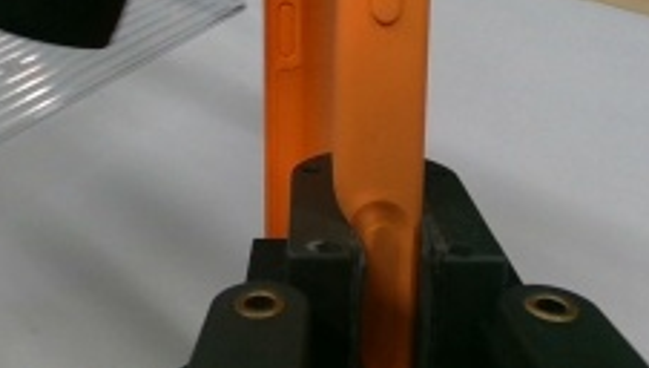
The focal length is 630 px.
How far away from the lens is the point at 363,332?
79 mm

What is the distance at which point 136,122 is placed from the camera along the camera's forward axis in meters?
0.279

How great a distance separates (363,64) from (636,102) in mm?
254

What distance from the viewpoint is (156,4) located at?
360 millimetres

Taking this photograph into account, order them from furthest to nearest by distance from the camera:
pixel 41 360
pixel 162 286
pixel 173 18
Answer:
1. pixel 173 18
2. pixel 162 286
3. pixel 41 360

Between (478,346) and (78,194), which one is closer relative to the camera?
(478,346)

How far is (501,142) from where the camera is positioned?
0.266 metres

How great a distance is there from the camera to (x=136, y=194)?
245 millimetres

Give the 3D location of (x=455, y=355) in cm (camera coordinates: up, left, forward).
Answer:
(-2.0, -1.5, 7.5)

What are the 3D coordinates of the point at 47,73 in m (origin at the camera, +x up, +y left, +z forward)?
(0.055, 0.139, 0.306)

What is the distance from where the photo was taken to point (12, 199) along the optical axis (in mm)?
243

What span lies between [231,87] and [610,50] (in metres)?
0.194

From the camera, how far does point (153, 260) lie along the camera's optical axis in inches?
8.66

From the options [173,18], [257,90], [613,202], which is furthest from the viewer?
[173,18]

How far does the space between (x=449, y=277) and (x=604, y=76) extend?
0.876ft

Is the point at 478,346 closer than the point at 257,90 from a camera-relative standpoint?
Yes

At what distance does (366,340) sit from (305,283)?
14 millimetres

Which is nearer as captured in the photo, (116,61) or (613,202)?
(613,202)

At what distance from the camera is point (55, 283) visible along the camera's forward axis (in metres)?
0.213

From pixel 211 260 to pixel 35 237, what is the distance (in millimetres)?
68

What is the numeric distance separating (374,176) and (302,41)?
56mm

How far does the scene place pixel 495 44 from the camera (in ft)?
1.066

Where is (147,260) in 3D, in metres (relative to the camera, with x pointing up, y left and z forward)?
(-0.027, 0.062, 0.220)
